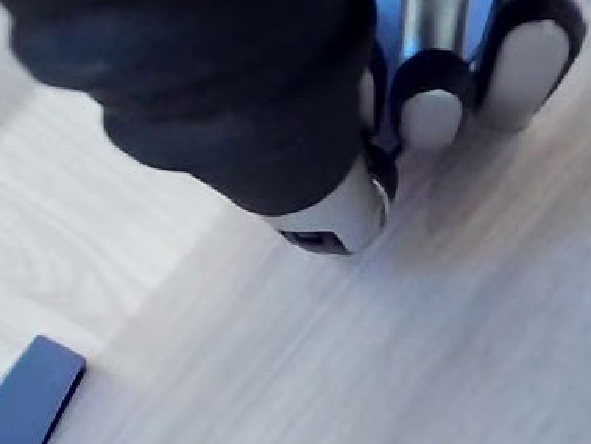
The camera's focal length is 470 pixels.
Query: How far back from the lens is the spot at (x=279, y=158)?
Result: Roughly 7.4 cm
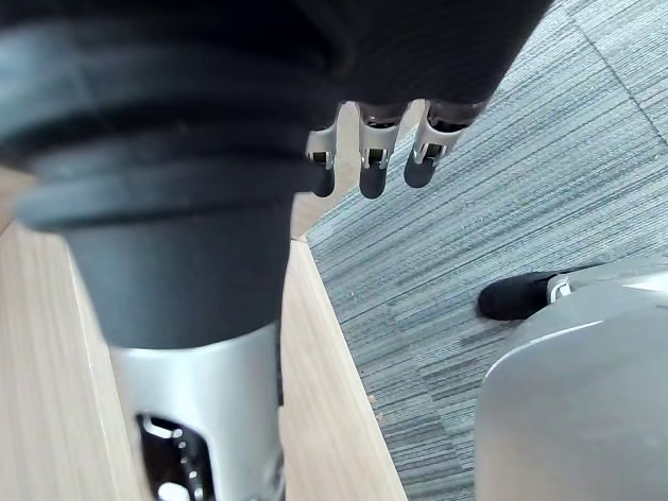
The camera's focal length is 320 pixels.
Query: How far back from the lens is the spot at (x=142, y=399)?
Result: Roughly 6.1 cm
